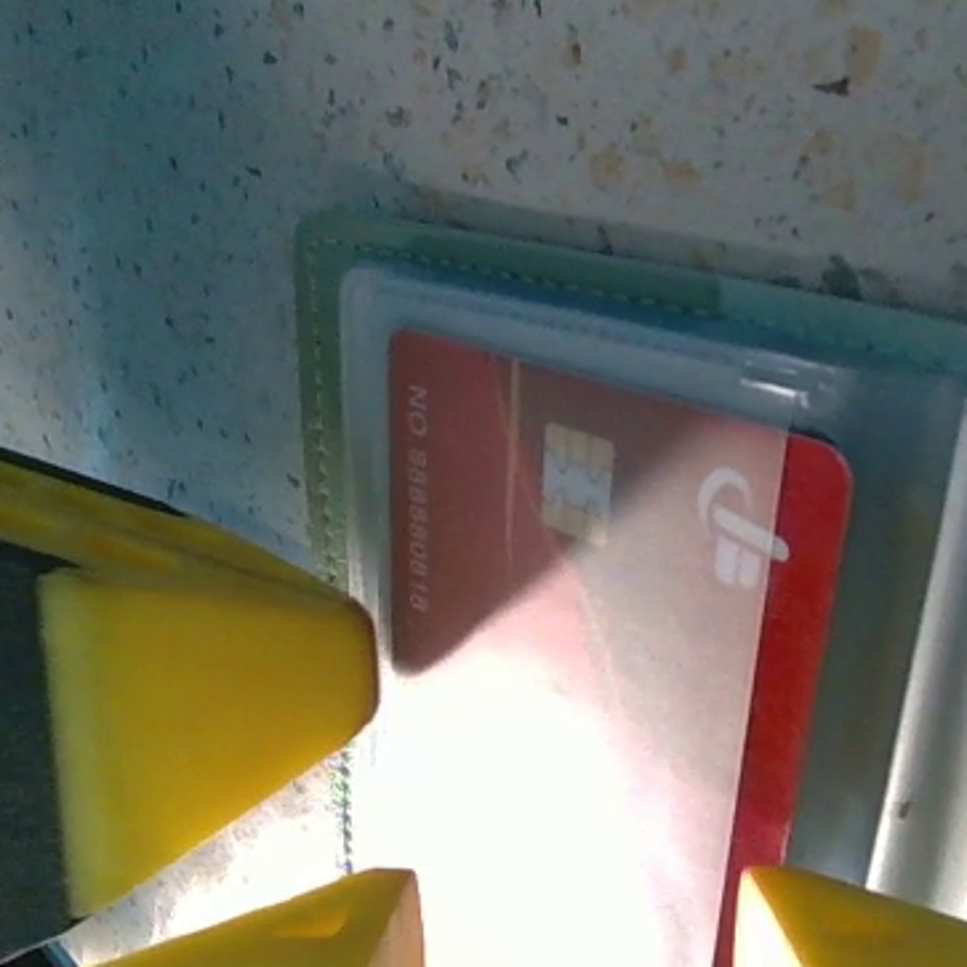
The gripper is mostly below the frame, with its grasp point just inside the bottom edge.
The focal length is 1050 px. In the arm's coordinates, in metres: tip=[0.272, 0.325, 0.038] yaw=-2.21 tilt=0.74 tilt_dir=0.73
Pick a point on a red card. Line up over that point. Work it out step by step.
Red card: at (616, 576)
Spot straight below the gripper: (684, 839)
Offset right in the image ≈ -0.008 m
Offset up in the image ≈ 0.026 m
Image right, in the arm's axes = (cos(yaw), sin(yaw)) = (cos(-2.21), sin(-2.21)) = (-0.597, -0.803)
Image up, in the arm's axes = (-sin(yaw), cos(yaw)) = (0.803, -0.597)
Move = offset right · image right + offset up · image up = -0.008 · (-0.597, -0.803) + 0.026 · (0.803, -0.597) = (0.026, -0.009) m
New position = tip + move = (0.272, 0.325) + (0.026, -0.009) = (0.298, 0.316) m
Distance to move = √(0.026² + (-0.009)²) = 0.028 m
Already lined up (within 0.02 m)? 0.028 ≥ 0.02, so no
